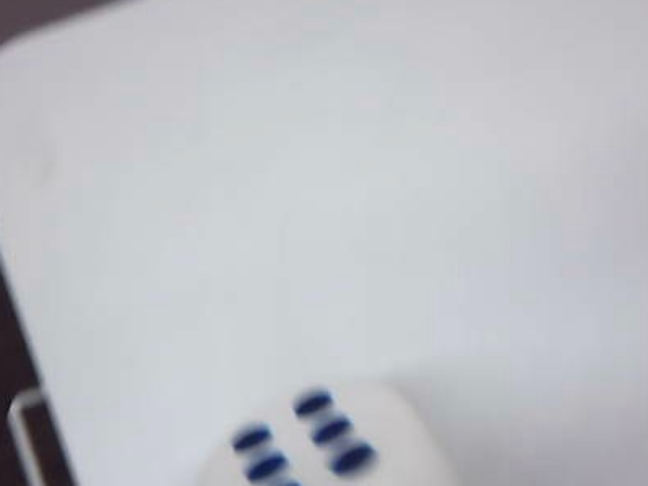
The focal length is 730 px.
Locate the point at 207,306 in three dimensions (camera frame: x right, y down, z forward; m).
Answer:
(-0.056, 0.030, 0.349)

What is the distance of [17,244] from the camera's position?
37.8 cm

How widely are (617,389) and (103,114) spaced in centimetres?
28.7

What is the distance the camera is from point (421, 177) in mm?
354

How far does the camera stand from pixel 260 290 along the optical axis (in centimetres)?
34.8

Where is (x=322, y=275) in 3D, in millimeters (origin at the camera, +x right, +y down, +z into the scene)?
(-1, 15, 345)

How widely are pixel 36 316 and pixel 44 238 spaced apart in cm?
4.1

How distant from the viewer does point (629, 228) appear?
329mm

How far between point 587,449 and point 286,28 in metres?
0.254

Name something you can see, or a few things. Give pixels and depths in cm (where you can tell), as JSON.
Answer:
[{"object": "small white bracket", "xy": [51, 478]}, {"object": "table", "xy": [432, 195], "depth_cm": 35.0}]

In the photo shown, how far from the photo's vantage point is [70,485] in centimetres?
35.4

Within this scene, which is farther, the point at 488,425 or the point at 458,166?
the point at 458,166

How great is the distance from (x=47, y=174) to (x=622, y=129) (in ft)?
0.937

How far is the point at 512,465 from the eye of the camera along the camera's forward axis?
30.2 centimetres

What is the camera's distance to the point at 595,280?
0.323 meters

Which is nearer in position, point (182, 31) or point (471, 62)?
point (471, 62)

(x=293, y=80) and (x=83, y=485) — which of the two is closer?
(x=83, y=485)

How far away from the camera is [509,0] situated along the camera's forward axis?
380 millimetres
